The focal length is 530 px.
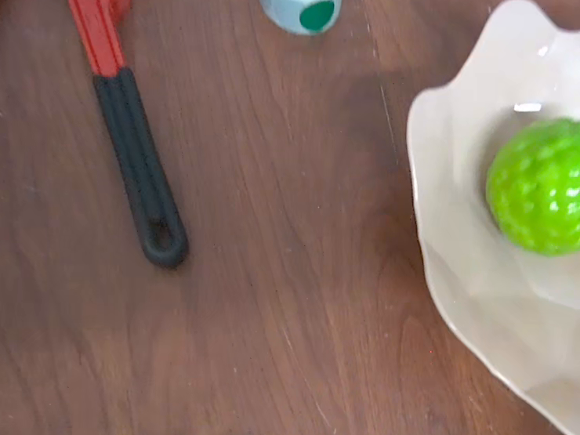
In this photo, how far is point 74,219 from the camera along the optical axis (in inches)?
12.43

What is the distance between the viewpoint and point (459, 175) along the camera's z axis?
30.0cm

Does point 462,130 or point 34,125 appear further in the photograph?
point 34,125

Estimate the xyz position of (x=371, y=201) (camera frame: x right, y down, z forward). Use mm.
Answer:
(52, -8, 324)

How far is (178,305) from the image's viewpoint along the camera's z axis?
30.0 centimetres

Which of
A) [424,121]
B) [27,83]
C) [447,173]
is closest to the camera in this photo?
[424,121]

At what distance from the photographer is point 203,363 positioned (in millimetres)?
289

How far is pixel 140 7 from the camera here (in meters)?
0.366

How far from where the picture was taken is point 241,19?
1.203 ft

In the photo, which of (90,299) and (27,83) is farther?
(27,83)

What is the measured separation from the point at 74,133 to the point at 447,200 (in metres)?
0.208

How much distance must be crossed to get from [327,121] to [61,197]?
15.1 cm

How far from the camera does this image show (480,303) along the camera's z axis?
273mm

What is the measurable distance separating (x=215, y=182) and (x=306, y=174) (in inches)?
2.05

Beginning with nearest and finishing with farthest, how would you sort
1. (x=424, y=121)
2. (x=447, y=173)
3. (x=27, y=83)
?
(x=424, y=121), (x=447, y=173), (x=27, y=83)

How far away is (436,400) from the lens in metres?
0.282

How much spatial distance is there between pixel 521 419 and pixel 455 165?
0.144 m

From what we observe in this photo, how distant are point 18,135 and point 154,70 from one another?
3.08 inches

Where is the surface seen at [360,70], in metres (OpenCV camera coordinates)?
(0.049, -0.088, 0.358)

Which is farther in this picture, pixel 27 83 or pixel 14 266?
pixel 27 83

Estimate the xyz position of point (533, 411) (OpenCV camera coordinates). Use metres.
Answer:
(0.143, 0.106, 0.279)

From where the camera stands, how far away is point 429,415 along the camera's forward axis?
10.98 inches

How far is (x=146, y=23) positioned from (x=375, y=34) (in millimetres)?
140
